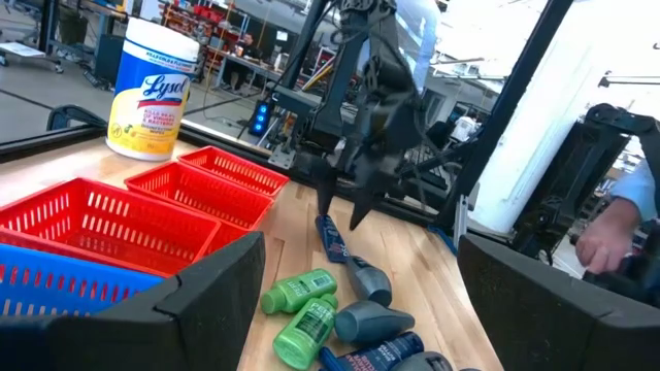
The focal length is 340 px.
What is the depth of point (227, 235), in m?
0.347
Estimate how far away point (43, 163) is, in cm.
42.2
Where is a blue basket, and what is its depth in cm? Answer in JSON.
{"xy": [52, 283], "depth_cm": 23.1}
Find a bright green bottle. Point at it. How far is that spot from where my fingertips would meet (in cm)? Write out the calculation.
Where the fingertips would meet: pixel (363, 246), depth: about 11.0 cm
Bright green bottle: pixel (301, 338), depth: about 27.3 cm
Forward = object depth - fingertip depth = 27.3 - 11.0 = 16.3 cm
Right of the fingertips: about -3.6 cm
Down from the fingertips: about 10.4 cm
Distance = sqrt(forward^2 + right^2 + down^2) = sqrt(16.3^2 + (-3.6)^2 + 10.4^2) = 19.7 cm
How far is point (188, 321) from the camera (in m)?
0.061
